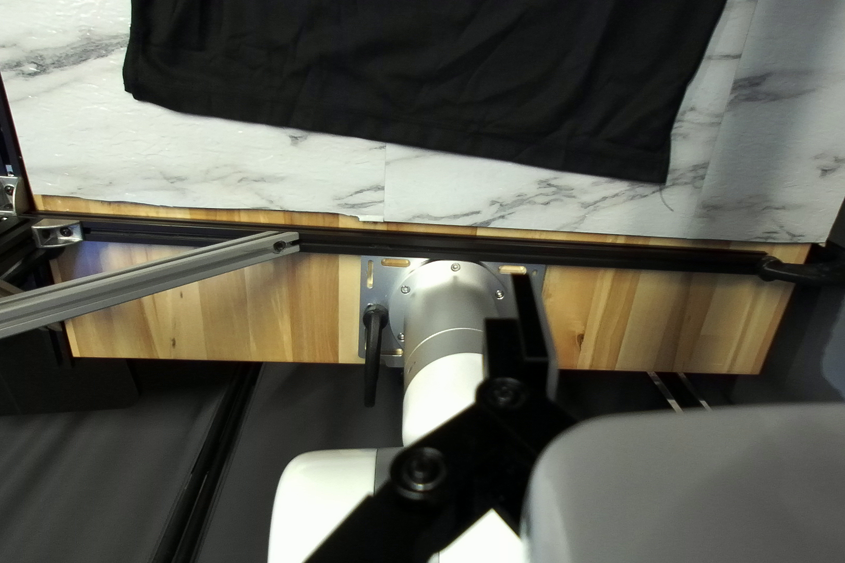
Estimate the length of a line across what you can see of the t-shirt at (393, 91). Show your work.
Actual size: about 47.1 cm
Edge pixels: (128, 91), (684, 91)
Size in the image = 684 - 128 = 556 px
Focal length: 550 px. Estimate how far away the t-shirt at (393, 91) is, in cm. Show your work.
Distance = focal length * actual size / size in the image = 550 * 47.1 / 556 = 46.6 cm
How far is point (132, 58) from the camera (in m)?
0.438
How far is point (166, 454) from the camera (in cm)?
54.1
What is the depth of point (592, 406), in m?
0.648
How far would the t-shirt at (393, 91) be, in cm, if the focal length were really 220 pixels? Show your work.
Distance = focal length * actual size / size in the image = 220 * 47.1 / 556 = 18.6 cm
